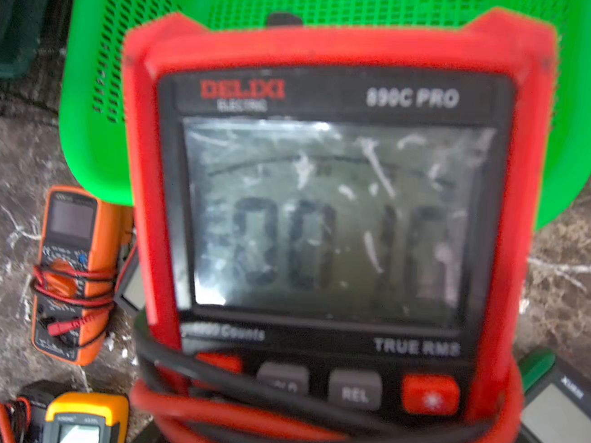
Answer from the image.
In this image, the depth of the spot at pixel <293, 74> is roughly 5.8 cm.
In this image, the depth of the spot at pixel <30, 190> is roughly 43.4 cm.
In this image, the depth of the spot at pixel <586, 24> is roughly 15.0 cm.
